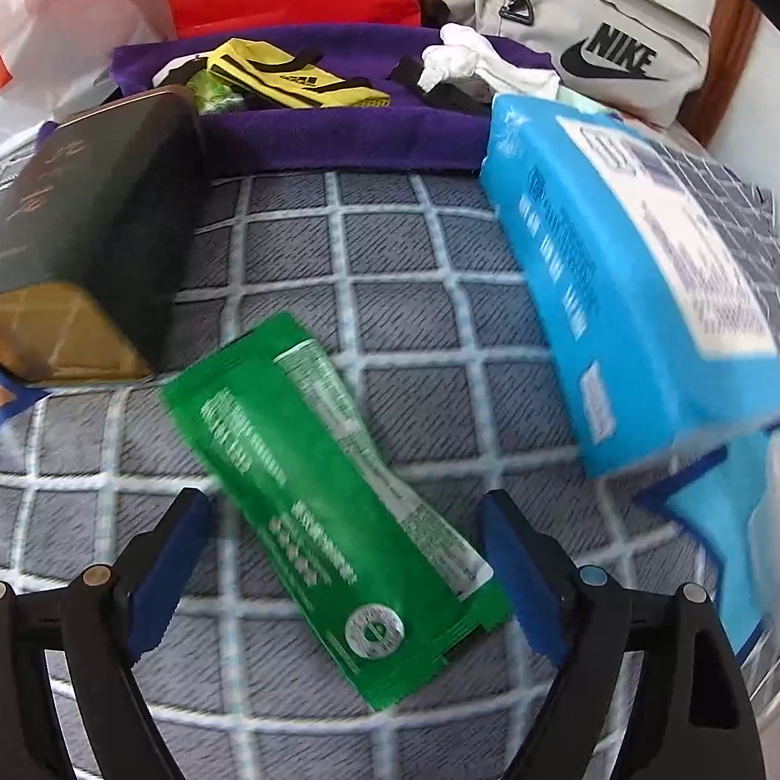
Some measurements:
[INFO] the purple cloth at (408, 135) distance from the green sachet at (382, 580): 7 inches.
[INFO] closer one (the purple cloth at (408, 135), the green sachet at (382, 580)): The green sachet.
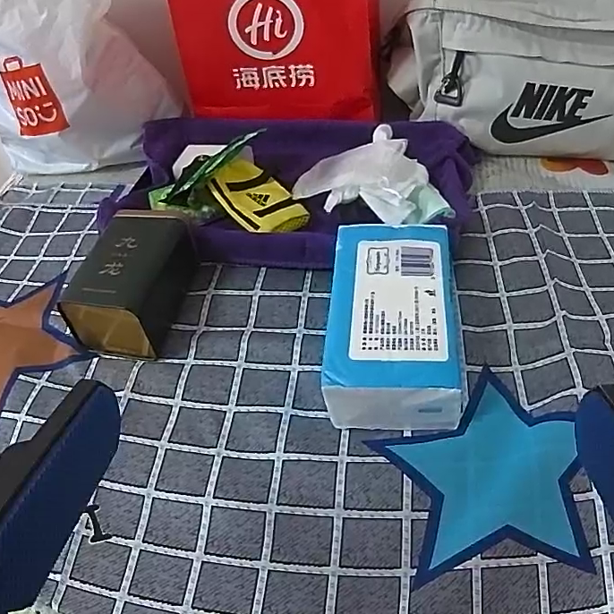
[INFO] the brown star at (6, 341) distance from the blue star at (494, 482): 17 inches.
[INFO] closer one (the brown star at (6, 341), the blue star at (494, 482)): The blue star.
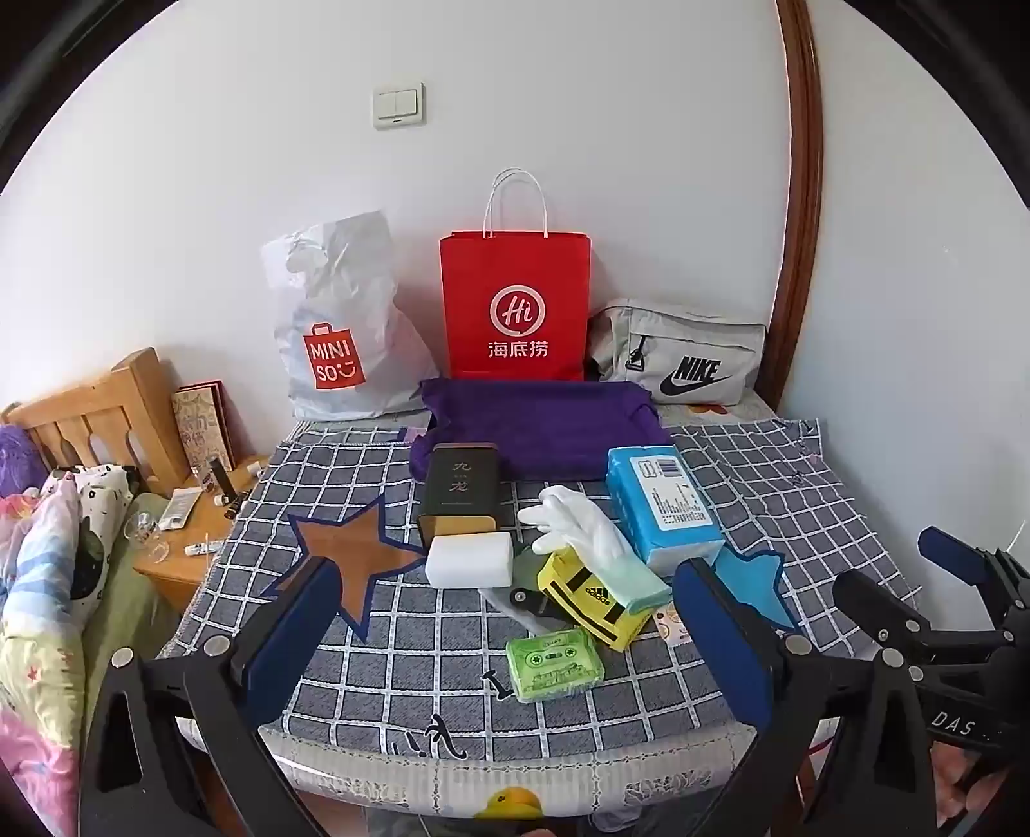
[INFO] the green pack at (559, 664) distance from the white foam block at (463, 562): 5 inches.
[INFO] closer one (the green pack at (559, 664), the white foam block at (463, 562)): The green pack.
